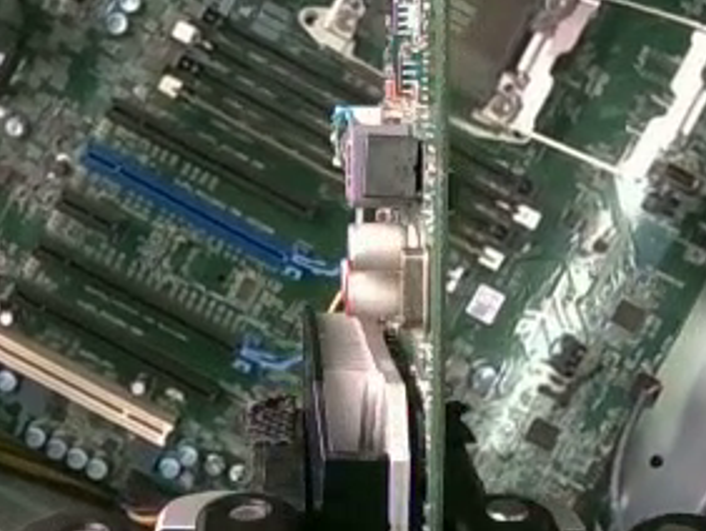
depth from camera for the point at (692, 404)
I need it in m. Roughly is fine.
approximately 0.43 metres
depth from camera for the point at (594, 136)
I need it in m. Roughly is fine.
approximately 0.39 metres
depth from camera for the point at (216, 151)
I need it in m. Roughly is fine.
approximately 0.38 metres
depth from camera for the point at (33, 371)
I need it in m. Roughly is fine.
approximately 0.38 metres
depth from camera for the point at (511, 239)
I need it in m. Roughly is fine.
approximately 0.38 metres
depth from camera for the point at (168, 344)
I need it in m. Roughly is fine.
approximately 0.39 metres
